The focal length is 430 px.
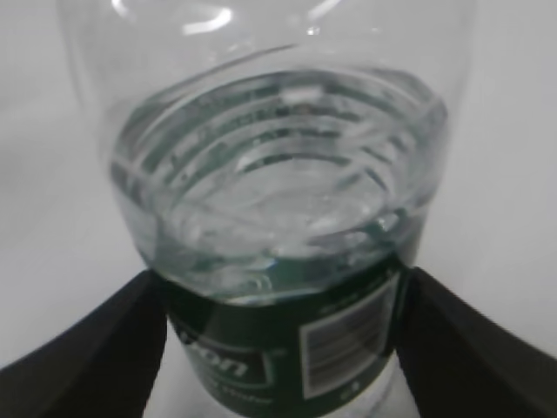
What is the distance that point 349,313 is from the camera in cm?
7.1

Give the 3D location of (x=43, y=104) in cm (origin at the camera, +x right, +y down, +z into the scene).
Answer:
(-15.2, -5.7, 27.6)

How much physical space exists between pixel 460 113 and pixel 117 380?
0.212 meters

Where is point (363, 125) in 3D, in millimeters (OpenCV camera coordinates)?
(45, -36, 231)

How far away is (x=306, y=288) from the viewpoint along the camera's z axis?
0.210ft

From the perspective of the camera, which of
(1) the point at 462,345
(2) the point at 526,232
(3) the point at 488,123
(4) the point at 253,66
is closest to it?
(1) the point at 462,345

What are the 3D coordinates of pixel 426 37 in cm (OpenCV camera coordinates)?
(10.3, -11.1, 30.4)

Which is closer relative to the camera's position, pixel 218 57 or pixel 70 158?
pixel 70 158

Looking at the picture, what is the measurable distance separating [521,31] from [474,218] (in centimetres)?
19.3

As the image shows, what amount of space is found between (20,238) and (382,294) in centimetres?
17.4

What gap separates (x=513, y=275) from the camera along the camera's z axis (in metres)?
0.155

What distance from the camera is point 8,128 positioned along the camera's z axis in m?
0.257

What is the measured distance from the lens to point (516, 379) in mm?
68

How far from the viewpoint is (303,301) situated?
0.064 m

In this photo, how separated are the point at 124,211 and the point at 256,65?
0.145 m

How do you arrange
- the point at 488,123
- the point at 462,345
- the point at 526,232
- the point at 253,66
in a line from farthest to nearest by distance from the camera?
the point at 253,66
the point at 488,123
the point at 526,232
the point at 462,345

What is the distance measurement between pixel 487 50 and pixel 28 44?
348 millimetres

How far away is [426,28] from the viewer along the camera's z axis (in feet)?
1.031

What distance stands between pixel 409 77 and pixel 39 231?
219 mm

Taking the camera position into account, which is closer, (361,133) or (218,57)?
(361,133)

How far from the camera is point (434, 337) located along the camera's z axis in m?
0.090

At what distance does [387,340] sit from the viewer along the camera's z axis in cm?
9.6

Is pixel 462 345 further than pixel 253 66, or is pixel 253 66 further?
pixel 253 66
